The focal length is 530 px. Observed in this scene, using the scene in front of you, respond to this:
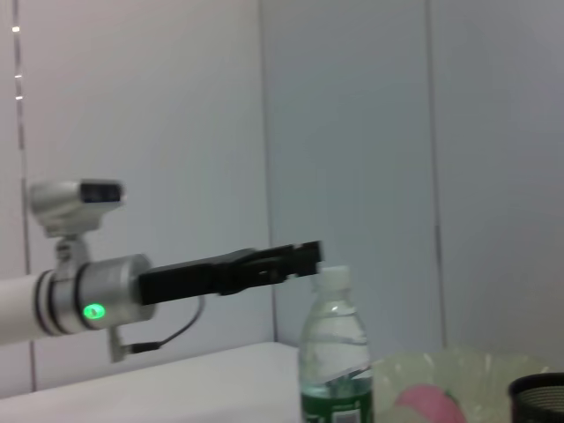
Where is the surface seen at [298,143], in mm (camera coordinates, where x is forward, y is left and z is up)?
(910, -18, 119)

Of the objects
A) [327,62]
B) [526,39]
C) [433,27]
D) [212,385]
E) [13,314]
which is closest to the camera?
[13,314]

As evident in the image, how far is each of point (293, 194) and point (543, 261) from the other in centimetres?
46.3

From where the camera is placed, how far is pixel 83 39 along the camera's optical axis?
0.819 metres

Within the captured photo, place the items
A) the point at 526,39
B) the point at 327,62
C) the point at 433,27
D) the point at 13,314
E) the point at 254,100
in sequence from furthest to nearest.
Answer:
1. the point at 254,100
2. the point at 327,62
3. the point at 433,27
4. the point at 526,39
5. the point at 13,314

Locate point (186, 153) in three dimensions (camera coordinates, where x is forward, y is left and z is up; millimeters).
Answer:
(907, 173, 100)

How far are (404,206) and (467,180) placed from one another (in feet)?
0.346

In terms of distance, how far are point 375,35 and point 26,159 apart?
1.720 feet

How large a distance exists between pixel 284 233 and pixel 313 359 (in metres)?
0.546

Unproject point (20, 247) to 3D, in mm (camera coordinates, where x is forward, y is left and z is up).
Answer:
(767, 380, -49)

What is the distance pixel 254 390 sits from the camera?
70.9 cm

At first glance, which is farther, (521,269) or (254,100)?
(254,100)

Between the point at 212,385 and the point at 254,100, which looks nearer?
the point at 212,385

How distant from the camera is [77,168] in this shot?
81.1 cm

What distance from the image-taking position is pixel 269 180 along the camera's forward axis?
3.262ft

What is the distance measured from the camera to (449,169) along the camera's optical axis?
2.105 feet

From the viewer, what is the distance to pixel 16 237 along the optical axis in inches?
30.07

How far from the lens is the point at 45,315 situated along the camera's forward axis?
46.2cm

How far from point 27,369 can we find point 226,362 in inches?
11.28

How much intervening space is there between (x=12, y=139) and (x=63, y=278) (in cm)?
38.8

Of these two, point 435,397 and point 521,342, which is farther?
point 521,342

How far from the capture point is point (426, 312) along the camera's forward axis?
0.681 meters

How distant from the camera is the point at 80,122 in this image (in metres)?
0.814
